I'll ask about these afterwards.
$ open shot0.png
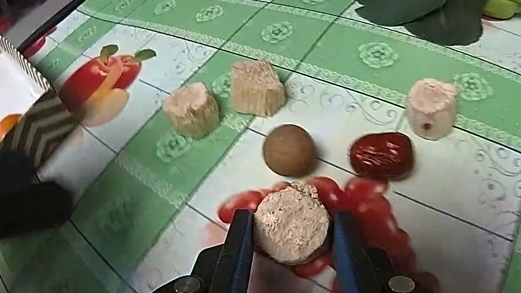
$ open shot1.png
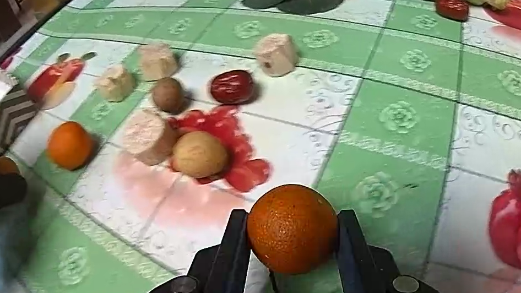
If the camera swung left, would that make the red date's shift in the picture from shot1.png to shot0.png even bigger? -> yes
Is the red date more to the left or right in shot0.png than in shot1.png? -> right
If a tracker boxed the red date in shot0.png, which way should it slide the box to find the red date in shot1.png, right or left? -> left
